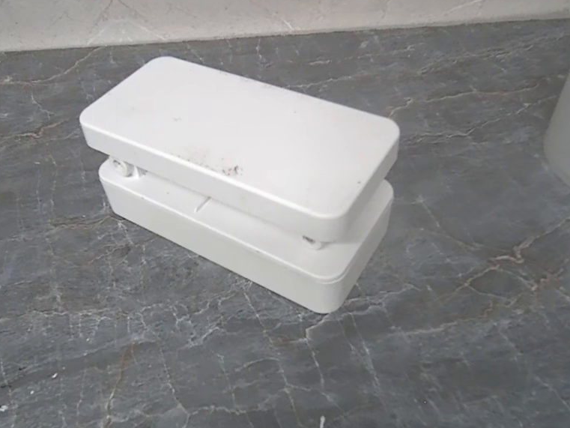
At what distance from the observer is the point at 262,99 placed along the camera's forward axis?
24.0cm

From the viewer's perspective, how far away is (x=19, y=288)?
23.7 centimetres

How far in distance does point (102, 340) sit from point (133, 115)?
9.9 cm

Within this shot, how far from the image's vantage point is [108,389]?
0.653ft

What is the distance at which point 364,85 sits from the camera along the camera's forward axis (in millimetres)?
347

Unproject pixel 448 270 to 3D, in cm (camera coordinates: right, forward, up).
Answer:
(7.4, 23.7, -2.6)

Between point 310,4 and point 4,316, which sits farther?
point 310,4

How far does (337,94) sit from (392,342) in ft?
0.592

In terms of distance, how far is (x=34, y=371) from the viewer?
8.10 inches

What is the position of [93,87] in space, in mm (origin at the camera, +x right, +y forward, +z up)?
(-140, 363, 84)

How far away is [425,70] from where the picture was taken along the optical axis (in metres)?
0.357

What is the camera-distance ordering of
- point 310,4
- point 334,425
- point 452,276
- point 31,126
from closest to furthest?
point 334,425 < point 452,276 < point 31,126 < point 310,4

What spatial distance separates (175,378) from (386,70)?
0.810 ft

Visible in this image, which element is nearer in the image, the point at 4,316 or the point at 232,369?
the point at 232,369

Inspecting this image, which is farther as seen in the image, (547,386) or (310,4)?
(310,4)

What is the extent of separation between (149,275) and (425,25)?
0.319 m

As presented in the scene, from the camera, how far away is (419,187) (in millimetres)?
277

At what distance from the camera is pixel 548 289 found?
0.228 meters

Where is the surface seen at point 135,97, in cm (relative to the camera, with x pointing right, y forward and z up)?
(-7.4, 24.6, 5.2)

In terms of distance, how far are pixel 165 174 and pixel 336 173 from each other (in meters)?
0.077

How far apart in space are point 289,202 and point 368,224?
1.75 inches

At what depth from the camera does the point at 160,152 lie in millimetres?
218

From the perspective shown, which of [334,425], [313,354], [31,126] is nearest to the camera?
[334,425]
